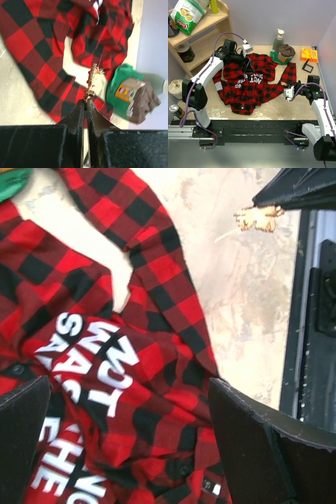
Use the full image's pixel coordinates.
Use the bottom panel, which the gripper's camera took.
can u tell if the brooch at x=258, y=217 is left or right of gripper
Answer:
right
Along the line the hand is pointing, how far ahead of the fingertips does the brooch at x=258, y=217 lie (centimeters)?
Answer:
19 centimetres
